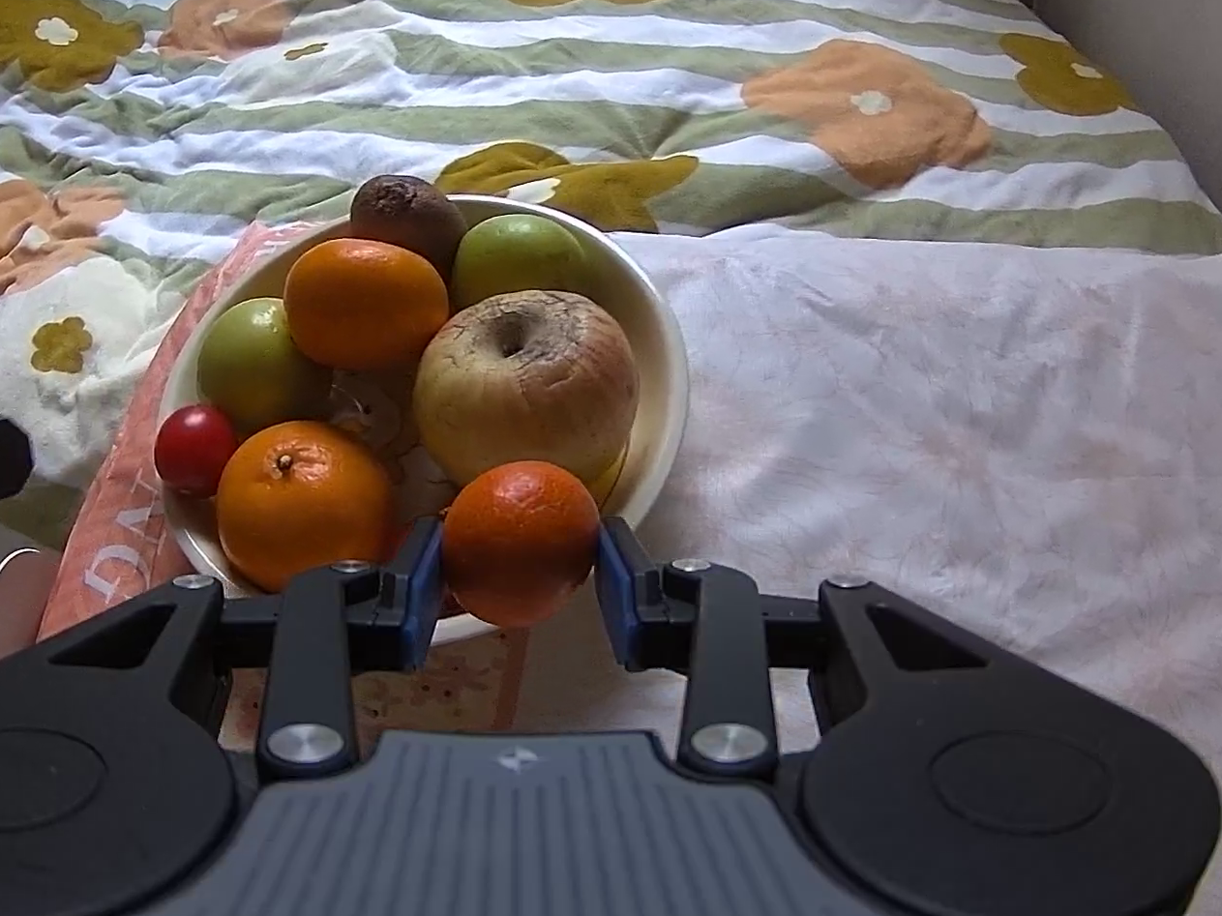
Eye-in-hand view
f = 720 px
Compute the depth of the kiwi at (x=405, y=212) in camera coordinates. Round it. 27 cm
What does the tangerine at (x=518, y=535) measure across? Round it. 3 cm
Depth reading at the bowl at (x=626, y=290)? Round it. 28 cm
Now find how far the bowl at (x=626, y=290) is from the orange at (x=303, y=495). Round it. 15 cm
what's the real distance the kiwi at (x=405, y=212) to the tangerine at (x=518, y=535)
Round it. 17 cm
